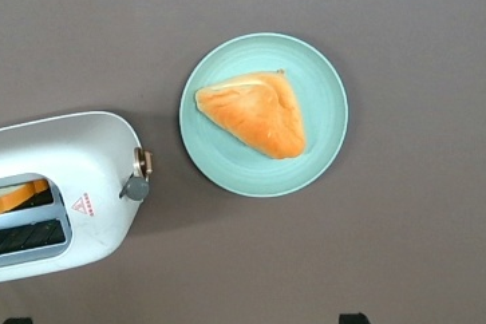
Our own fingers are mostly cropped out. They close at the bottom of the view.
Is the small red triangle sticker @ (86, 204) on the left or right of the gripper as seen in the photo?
Left.
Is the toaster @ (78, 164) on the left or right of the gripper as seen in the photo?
Left.
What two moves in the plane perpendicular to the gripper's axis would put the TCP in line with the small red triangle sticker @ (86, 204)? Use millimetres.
Left by 123 millimetres, down by 57 millimetres.
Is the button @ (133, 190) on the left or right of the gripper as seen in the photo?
Left.
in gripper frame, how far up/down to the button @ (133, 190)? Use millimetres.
Down by 49 millimetres.
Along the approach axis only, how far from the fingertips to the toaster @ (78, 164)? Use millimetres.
Around 331 millimetres.
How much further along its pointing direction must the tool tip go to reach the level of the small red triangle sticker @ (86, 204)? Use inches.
Around 13.1 inches.
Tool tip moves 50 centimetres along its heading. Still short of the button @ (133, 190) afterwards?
No.
